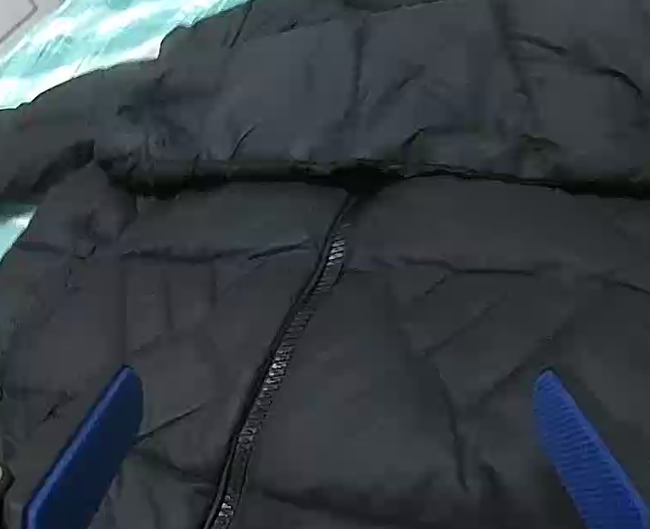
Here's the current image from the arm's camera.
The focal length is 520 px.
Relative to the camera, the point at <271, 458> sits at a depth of 17 cm.
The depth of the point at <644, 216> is 21 cm.
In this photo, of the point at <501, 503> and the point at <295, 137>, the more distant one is the point at <295, 137>.
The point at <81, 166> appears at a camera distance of 37 cm.
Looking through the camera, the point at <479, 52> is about 29 cm away.
